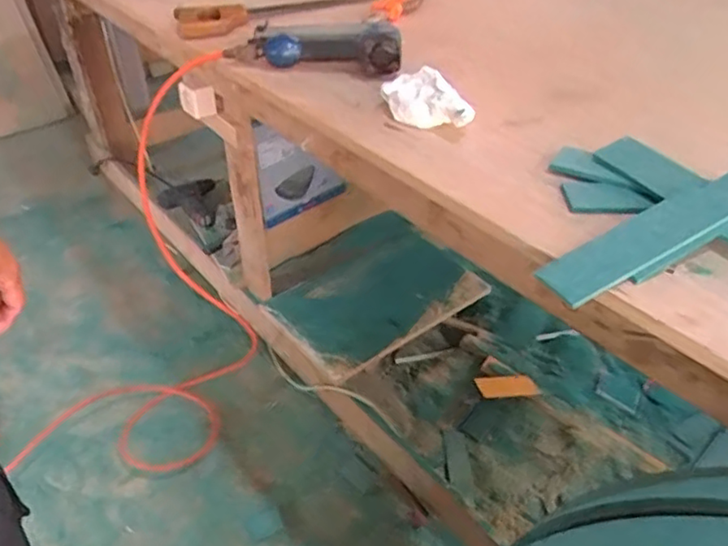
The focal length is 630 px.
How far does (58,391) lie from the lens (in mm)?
1498

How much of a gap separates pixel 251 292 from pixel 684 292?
1050mm

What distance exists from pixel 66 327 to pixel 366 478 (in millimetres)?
922

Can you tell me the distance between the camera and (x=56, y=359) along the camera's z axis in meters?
1.570

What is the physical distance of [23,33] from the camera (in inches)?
94.77

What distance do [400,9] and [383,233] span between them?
611mm

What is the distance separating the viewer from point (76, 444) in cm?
140.8

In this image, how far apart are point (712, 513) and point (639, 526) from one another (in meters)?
0.061

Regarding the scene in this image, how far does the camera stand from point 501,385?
1344 mm

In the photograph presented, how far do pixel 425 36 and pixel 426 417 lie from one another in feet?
2.569

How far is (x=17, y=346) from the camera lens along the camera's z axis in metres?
1.629

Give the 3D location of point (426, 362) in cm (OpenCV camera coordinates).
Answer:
(14.7, 21.3, 148.1)

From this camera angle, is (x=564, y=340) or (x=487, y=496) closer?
(x=487, y=496)

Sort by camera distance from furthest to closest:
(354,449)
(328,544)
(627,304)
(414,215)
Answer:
(354,449) > (328,544) > (414,215) > (627,304)

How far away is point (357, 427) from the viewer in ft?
4.078

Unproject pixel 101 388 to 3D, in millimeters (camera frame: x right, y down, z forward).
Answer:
(-617, 272, 1467)

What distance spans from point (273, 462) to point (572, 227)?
3.087 ft

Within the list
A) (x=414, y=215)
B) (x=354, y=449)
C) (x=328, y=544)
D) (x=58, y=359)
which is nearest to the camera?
(x=414, y=215)

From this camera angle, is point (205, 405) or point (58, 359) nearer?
point (205, 405)

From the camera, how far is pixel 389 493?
1.252m

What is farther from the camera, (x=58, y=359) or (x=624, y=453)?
(x=58, y=359)

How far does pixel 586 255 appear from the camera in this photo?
0.564 m

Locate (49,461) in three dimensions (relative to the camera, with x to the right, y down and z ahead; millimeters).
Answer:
(-691, 416, 1376)
